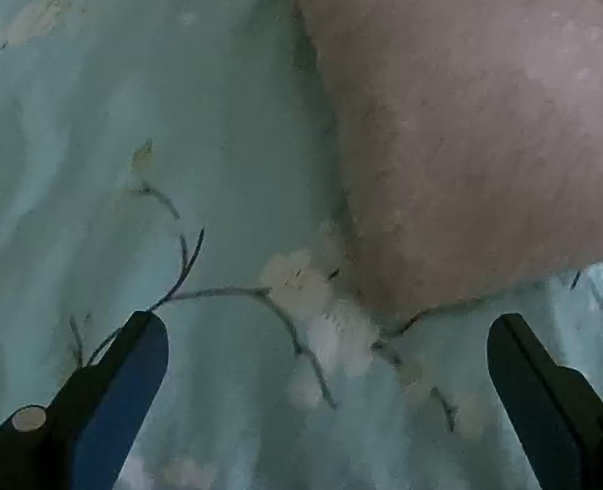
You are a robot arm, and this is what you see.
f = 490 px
Q: For this image, determine the depth of the light blue floral bedsheet located at (34, 147). Don't guess: give absent if it isn't shown.
A: 0.210 metres.
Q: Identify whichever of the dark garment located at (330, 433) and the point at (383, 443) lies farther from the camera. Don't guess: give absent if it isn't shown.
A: absent
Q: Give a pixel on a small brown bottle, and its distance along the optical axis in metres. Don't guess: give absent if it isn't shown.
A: absent
